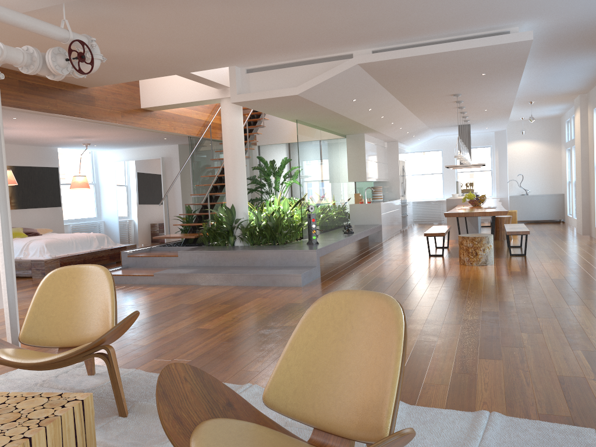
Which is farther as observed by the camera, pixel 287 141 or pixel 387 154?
pixel 387 154

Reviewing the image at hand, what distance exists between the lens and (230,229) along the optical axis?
764 cm

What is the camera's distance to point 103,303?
3126 mm

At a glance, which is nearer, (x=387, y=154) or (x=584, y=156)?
(x=584, y=156)

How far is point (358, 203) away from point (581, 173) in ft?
14.4

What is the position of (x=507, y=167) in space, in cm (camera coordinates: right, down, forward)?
(572, -152, 1408)

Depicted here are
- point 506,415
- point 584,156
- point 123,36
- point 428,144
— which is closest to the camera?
point 506,415

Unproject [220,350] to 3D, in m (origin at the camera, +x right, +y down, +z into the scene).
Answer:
(-0.57, 0.93, 3.78)

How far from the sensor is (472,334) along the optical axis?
385 cm

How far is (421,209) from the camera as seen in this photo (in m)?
15.4

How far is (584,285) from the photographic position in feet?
17.7

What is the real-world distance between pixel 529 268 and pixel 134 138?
7.54 meters

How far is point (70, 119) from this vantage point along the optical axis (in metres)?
7.07

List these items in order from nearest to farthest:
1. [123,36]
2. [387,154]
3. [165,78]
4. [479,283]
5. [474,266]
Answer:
[123,36]
[479,283]
[474,266]
[165,78]
[387,154]

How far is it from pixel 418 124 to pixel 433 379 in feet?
30.5

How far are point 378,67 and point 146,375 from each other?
4328mm

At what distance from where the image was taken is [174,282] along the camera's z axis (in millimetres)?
6750

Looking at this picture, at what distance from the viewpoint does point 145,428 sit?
8.33 feet

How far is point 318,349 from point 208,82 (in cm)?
589

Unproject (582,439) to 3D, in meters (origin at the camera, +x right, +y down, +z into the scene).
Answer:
(1.22, 0.93, 2.21)

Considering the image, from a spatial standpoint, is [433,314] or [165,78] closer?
[433,314]

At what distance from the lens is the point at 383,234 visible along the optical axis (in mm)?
10820

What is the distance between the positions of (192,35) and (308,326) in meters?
3.94
